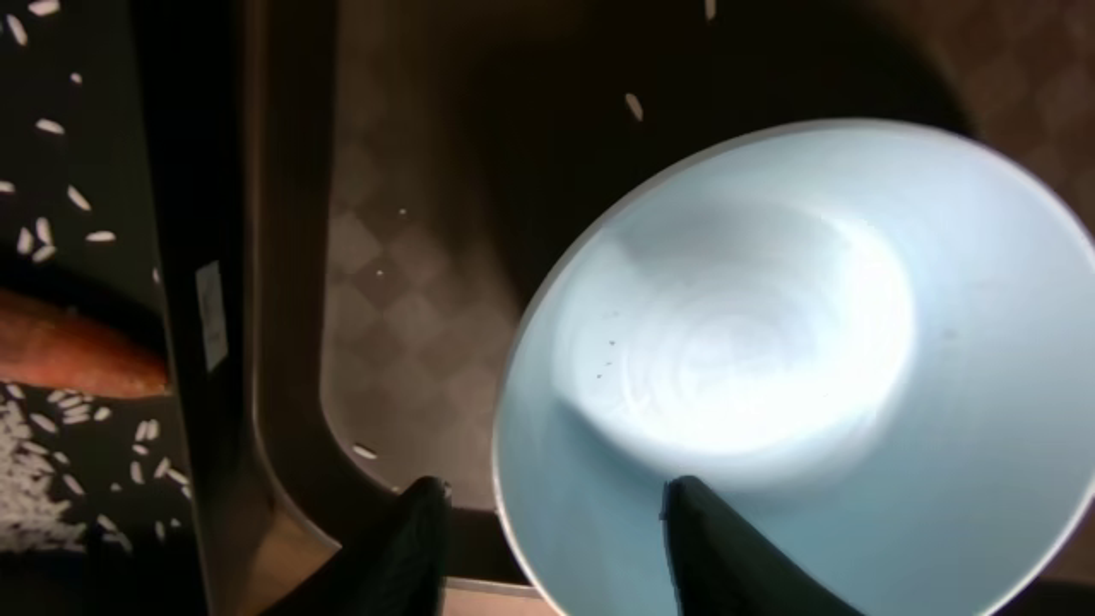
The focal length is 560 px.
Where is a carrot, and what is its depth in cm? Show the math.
Position in the image: (62, 353)
Opposite edges: (73, 389), (88, 318)
Apparent span = √((88 − 73)² + (389 − 318)²) = 73 px
Physical span ≈ 1.7 cm
Depth = focal length × physical span / apparent span = 560 × 1.7 / 73 = 13.0 cm
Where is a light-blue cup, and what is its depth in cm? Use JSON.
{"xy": [808, 339], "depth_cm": 14.8}
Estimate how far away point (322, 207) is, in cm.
13.4
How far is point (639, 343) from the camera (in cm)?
14.6
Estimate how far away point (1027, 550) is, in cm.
11.3
